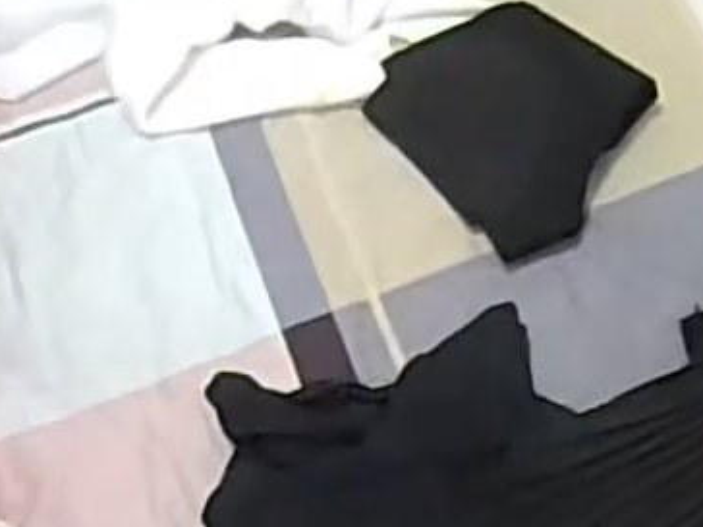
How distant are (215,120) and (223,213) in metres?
0.097

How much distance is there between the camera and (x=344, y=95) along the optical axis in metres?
1.180

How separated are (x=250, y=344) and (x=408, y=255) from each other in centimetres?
16.0

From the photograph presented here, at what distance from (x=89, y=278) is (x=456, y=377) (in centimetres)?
34.5

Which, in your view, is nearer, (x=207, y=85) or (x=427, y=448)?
(x=427, y=448)

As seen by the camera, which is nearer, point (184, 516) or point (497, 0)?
point (184, 516)

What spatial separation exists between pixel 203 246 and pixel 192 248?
11 mm

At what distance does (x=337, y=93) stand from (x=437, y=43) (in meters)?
0.109

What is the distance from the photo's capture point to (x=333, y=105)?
117.6 cm

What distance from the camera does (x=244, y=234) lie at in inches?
44.75

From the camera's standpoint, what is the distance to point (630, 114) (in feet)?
3.645

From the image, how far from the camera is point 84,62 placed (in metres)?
1.221

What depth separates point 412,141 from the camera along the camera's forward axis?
1.156 meters

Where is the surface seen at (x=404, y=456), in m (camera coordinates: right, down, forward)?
(0.044, 0.157, 1.015)

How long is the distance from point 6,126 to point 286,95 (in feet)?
0.870

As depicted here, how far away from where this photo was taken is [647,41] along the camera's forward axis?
3.810 ft

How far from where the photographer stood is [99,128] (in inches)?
46.94

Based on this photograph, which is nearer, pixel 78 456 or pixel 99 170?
pixel 78 456

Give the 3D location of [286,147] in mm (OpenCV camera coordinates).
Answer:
(-60, -109, 1168)

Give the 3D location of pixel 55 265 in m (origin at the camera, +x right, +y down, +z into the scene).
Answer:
(-0.265, 0.001, 1.148)

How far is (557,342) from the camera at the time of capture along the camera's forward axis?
41.20 inches
